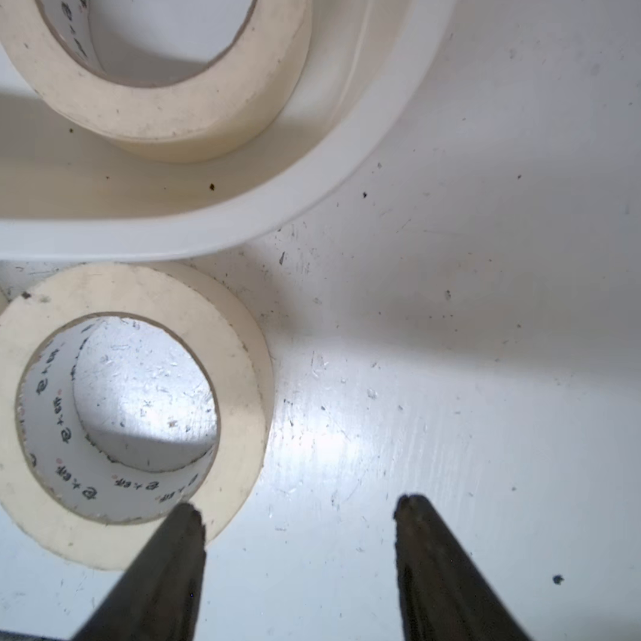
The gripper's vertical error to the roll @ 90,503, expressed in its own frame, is 0.058 meters down.
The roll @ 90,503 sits 0.114 meters from the gripper's fingertips.
